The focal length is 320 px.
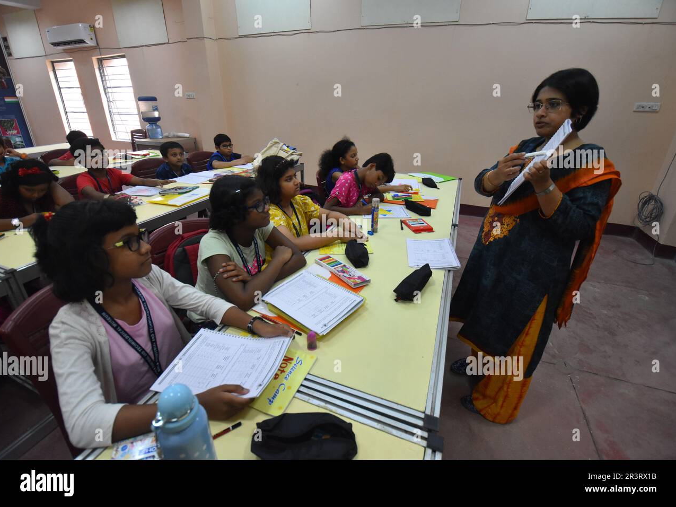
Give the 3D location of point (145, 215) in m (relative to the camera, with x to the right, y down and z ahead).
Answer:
(-1.39, -0.28, 2.27)

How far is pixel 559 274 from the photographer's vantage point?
128 cm

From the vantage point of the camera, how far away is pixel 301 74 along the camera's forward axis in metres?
4.72

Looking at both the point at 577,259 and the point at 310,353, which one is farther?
the point at 577,259

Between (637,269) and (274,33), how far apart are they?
5.41 metres

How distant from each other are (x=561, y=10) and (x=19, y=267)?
5057 millimetres

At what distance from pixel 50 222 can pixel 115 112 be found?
740cm

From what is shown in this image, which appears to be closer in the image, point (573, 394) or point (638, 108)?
point (573, 394)

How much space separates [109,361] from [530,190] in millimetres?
1545

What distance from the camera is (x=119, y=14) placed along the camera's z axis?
18.5 feet

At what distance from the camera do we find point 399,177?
3452 mm

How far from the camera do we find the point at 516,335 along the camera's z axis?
1.41 m

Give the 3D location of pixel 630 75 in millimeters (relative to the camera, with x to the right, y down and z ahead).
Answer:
(3083, -1874, 3327)

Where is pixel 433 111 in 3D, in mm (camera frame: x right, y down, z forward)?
(1264, -1868, 4163)

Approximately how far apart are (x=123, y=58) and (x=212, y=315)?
23.7 ft

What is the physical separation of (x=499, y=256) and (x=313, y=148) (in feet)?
13.6

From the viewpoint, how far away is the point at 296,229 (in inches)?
75.5

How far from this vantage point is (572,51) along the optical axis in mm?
3437

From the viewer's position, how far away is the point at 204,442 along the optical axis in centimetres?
55

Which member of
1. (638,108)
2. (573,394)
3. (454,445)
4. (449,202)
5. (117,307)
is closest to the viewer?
(117,307)

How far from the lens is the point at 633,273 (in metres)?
3.08

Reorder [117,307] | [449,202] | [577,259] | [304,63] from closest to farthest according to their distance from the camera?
[117,307], [577,259], [449,202], [304,63]
